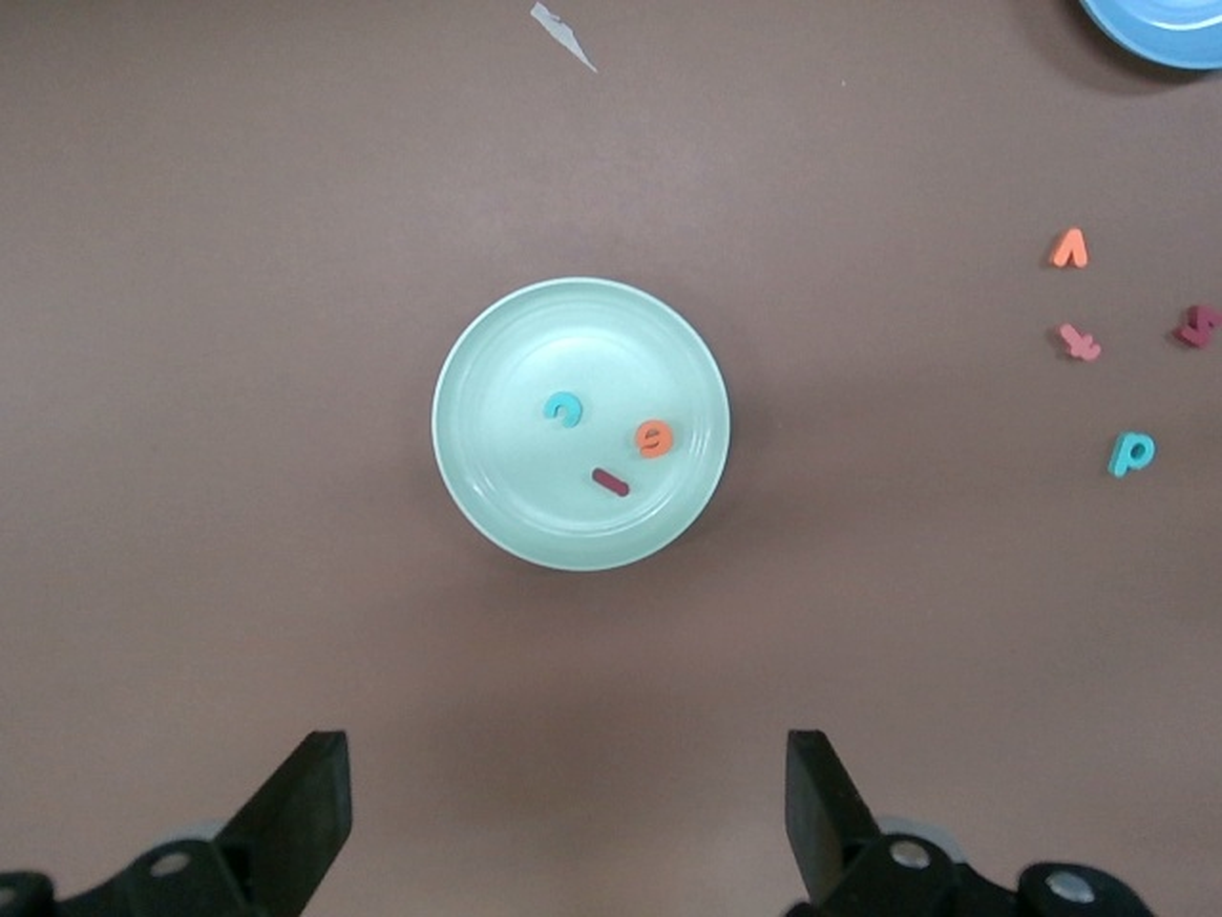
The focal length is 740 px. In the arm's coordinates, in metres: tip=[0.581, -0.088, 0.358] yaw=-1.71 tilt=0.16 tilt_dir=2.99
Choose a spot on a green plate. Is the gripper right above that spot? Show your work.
Green plate: at (587, 339)
Where the gripper would land: (602, 428)
Error right in the picture ≈ -0.008 m
Error up in the picture ≈ 0.060 m
Picture right, in the arm's axes = (cos(yaw), sin(yaw)) = (cos(-1.71), sin(-1.71)) = (-0.139, -0.990)
Picture up, in the arm's axes = (-sin(yaw), cos(yaw)) = (0.990, -0.139)
Move = error right × picture right + error up × picture up = -0.008 × (-0.139, -0.990) + 0.060 × (0.990, -0.139) = (0.061, 0.000) m
Target = tip + move = (0.581, -0.088) + (0.061, 0.000) = (0.642, -0.088) m
Length of the move = √(0.061² + 0.000²) = 0.061 m
Lined up (within 0.02 m)? 0.061 ≥ 0.02, so no
